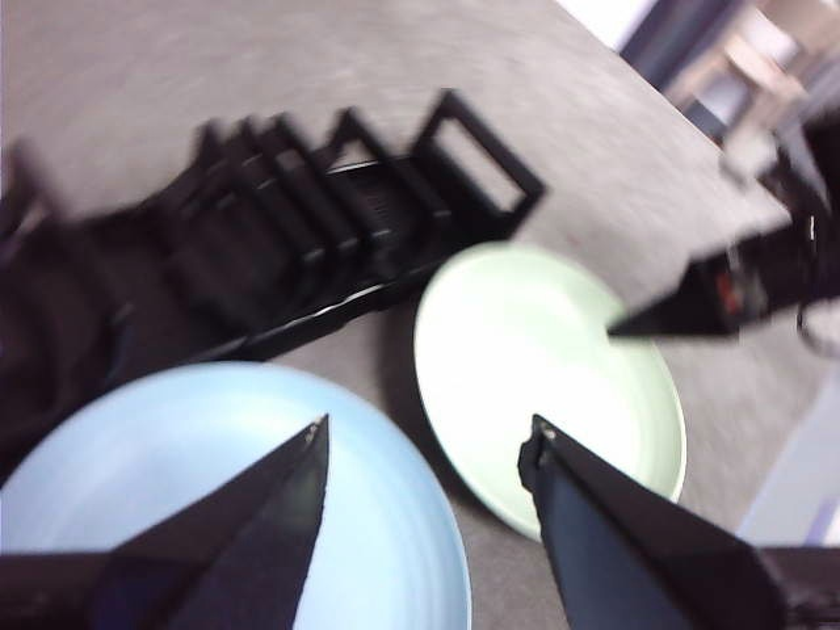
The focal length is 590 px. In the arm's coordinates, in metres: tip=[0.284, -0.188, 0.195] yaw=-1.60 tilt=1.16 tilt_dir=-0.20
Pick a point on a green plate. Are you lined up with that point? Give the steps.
Green plate: at (515, 347)
Where the gripper would land if lowered straight down: below the picture
Offset right in the picture ≈ 0.131 m
Offset up in the picture ≈ 0.209 m
Picture right, in the arm's axes = (cos(yaw), sin(yaw)) = (cos(-1.60), sin(-1.60)) = (-0.029, -1.000)
Picture up, in the arm's axes = (-sin(yaw), cos(yaw)) = (1.000, -0.029)
Move = offset right · picture right + offset up · picture up = 0.131 · (-0.029, -1.000) + 0.209 · (1.000, -0.029) = (0.205, -0.137) m
Target = tip + move = (0.284, -0.188) + (0.205, -0.137) = (0.489, -0.325) m
Length of the move = √(0.205² + (-0.137)²) = 0.247 m
Lined up (within 0.02 m)? 0.247 ≥ 0.02, so no
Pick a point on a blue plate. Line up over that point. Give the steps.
Blue plate: at (159, 442)
Where the gripper would land if lowered straight down: below the picture
Offset right in the picture ≈ -0.074 m
Offset up in the picture ≈ 0.085 m
Picture right, in the arm's axes = (cos(yaw), sin(yaw)) = (cos(-1.60), sin(-1.60)) = (-0.029, -1.000)
Picture up, in the arm's axes = (-sin(yaw), cos(yaw)) = (1.000, -0.029)
Move = offset right · picture right + offset up · picture up = -0.074 · (-0.029, -1.000) + 0.085 · (1.000, -0.029) = (0.087, 0.072) m
Target = tip + move = (0.284, -0.188) + (0.087, 0.072) = (0.371, -0.116) m
Length of the move = √(0.087² + 0.072²) = 0.113 m
Lined up before moving (within 0.02 m)? 0.113 ≥ 0.02, so no
